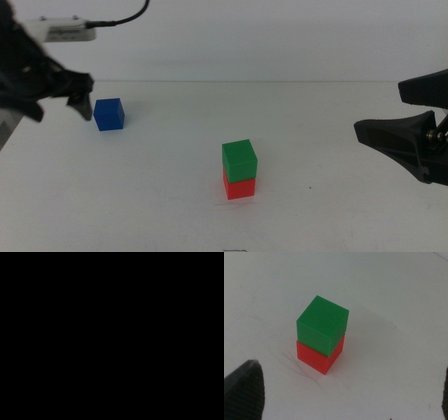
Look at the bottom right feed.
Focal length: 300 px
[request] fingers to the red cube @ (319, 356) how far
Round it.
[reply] 0.30 meters
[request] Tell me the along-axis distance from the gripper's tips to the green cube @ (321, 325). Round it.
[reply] 0.24 meters
